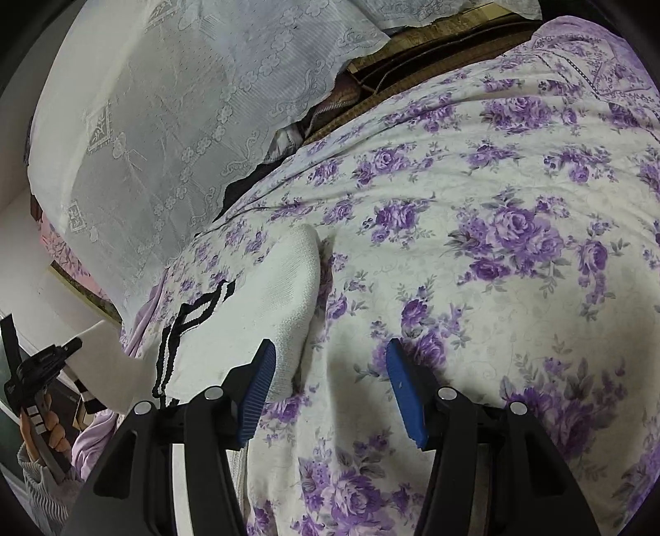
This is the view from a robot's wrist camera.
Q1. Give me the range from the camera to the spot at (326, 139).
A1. 34.6 centimetres

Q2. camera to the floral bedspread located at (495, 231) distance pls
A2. 11.8 centimetres

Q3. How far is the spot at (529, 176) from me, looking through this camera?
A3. 11.8 centimetres

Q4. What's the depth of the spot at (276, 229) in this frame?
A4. 32.1 centimetres

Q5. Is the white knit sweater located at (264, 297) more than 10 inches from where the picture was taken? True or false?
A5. false

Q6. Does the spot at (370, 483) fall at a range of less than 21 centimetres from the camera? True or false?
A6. true

